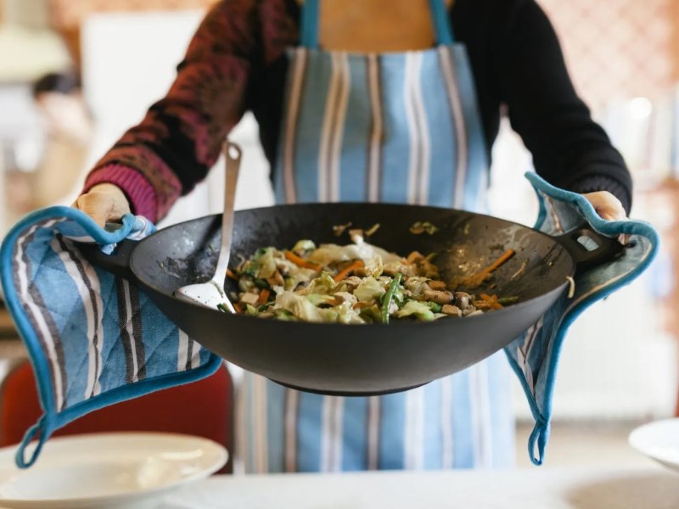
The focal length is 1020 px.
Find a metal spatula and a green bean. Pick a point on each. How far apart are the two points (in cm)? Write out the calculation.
Metal spatula: at (216, 285), depth ≈ 88.6 cm
Green bean: at (390, 296), depth ≈ 81.6 cm
Gap across the image ≈ 14.8 cm
Depth gap = 88.6 - 81.6 = 7.0 cm
Straight-line distance = sqrt(gap across the image^2 + depth gap^2) = sqrt(14.8^2 + 7.0^2) = 16.4 cm
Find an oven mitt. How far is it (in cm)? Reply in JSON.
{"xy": [568, 308], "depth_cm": 82.0}
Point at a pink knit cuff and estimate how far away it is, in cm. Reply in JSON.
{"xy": [127, 187], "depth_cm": 97.5}
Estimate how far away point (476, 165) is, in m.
1.253
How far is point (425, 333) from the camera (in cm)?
70.3
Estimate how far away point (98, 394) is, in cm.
85.7
